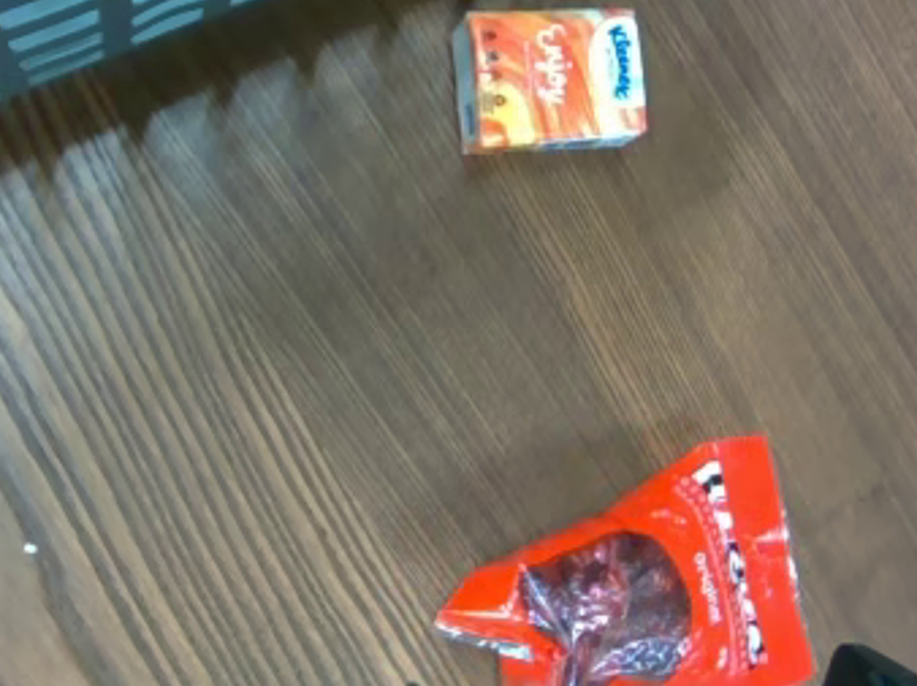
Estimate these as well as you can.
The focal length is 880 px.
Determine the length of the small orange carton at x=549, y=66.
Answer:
Probably 7.6cm.
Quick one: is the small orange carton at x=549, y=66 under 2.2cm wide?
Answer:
no
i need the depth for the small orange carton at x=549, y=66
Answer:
The small orange carton at x=549, y=66 sits about 35.0cm away.
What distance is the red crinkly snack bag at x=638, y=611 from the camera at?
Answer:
Approximately 34.3cm.
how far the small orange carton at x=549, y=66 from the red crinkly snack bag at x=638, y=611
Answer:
I get 21.8cm.
